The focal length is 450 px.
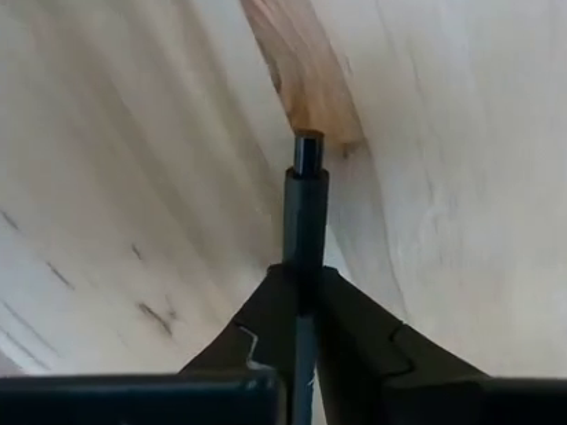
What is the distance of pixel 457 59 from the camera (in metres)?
0.103

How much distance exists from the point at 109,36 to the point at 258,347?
2.52 inches

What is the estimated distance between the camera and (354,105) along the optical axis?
0.335 ft

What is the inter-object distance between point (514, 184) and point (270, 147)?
0.231 ft

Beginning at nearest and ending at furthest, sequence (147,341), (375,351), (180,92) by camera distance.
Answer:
(375,351) < (180,92) < (147,341)

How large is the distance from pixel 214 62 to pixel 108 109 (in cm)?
2.4

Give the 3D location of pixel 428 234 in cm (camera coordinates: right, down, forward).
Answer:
(4.0, 0.6, 12.4)

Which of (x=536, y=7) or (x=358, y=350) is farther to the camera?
(x=536, y=7)

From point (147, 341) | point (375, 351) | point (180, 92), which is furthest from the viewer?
point (147, 341)

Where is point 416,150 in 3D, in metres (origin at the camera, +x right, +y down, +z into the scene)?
(0.033, -0.015, 0.111)

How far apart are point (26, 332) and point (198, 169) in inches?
2.33

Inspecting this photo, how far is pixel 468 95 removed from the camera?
0.355 ft

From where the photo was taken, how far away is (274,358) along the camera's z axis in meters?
0.062

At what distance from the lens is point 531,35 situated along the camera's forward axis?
105mm

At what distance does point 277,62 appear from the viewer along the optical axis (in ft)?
0.308

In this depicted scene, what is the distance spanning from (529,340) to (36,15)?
171 millimetres

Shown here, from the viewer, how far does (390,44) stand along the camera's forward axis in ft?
0.322

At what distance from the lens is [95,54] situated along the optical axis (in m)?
0.085

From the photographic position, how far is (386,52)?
9.9cm

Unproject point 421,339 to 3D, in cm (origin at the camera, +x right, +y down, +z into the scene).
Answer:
(2.1, 2.0, 6.9)

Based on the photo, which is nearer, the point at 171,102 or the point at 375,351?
the point at 375,351

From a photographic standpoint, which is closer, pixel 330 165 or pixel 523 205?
pixel 330 165
